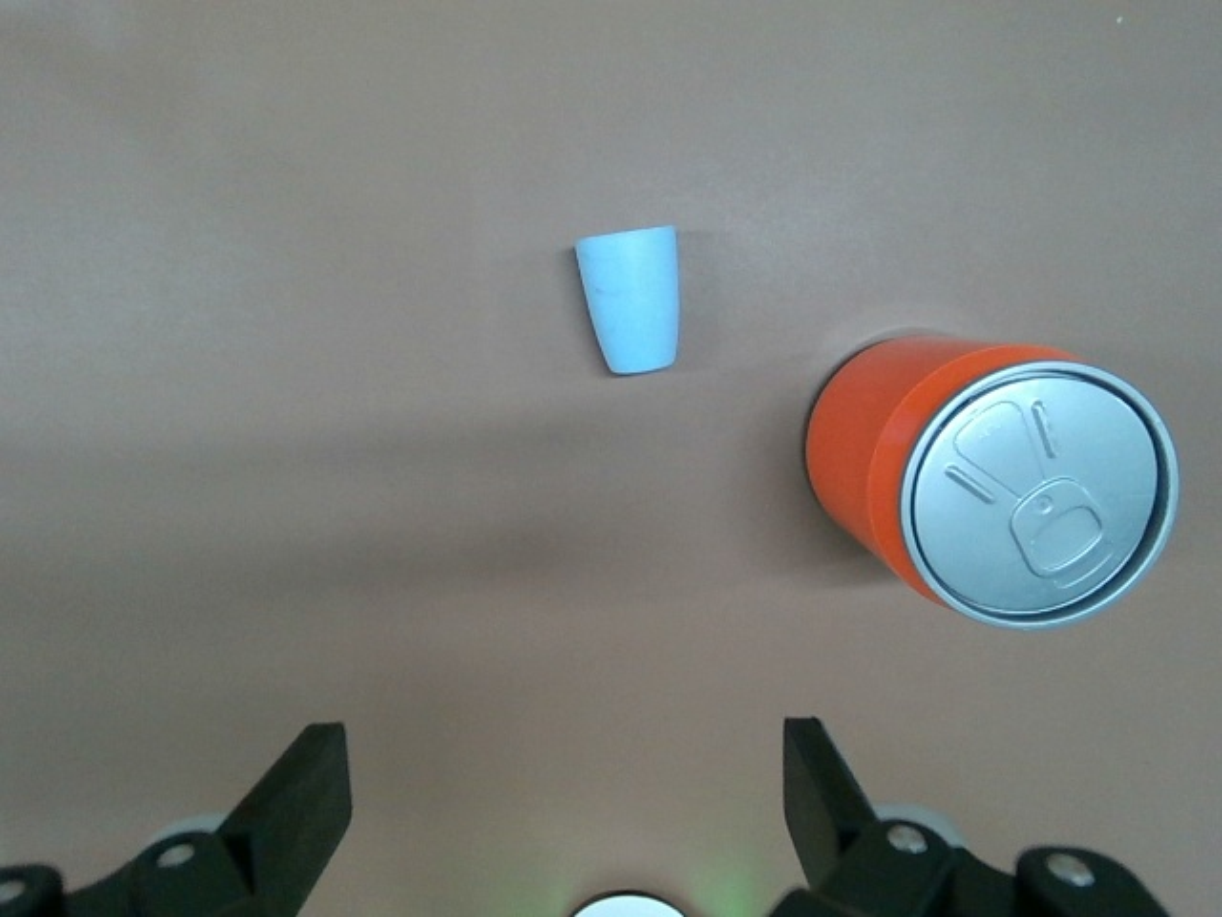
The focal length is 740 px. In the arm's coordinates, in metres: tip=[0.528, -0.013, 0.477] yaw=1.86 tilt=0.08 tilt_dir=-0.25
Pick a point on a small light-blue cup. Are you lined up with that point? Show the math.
Small light-blue cup: at (629, 298)
Spot straight below the gripper: (619, 429)
Error right in the image ≈ 0.010 m
Error up in the image ≈ 0.108 m
Image right, in the arm's axes = (cos(yaw), sin(yaw)) = (cos(1.86), sin(1.86)) = (-0.285, 0.958)
Image up, in the arm's axes = (-sin(yaw), cos(yaw)) = (-0.958, -0.285)
Move = error right × image right + error up × image up = 0.010 × (-0.285, 0.958) + 0.108 × (-0.958, -0.285) = (-0.106, -0.021) m
Target = tip + move = (0.528, -0.013) + (-0.106, -0.021) = (0.422, -0.034) m
Distance to move = √((-0.106)² + (-0.021)²) = 0.108 m
Lined up (within 0.02 m)? 0.108 ≥ 0.02, so no
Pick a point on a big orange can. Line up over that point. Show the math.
Big orange can: at (869, 447)
Spot straight below the gripper: (619, 429)
Error right in the image ≈ 0.168 m
Error up in the image ≈ 0.006 m (measured in the arm's xy plane; from this camera angle, the point appears below the landing spot)
Image right, in the arm's axes = (cos(yaw), sin(yaw)) = (cos(1.86), sin(1.86)) = (-0.285, 0.958)
Image up, in the arm's axes = (-sin(yaw), cos(yaw)) = (-0.958, -0.285)
Move = error right × image right + error up × image up = 0.168 × (-0.285, 0.958) + 0.006 × (-0.958, -0.285) = (-0.054, 0.159) m
Target = tip + move = (0.528, -0.013) + (-0.054, 0.159) = (0.474, 0.146) m
Distance to move = √((-0.054)² + 0.159²) = 0.168 m
Lined up before the move (within 0.02 m)? 0.168 ≥ 0.02, so no
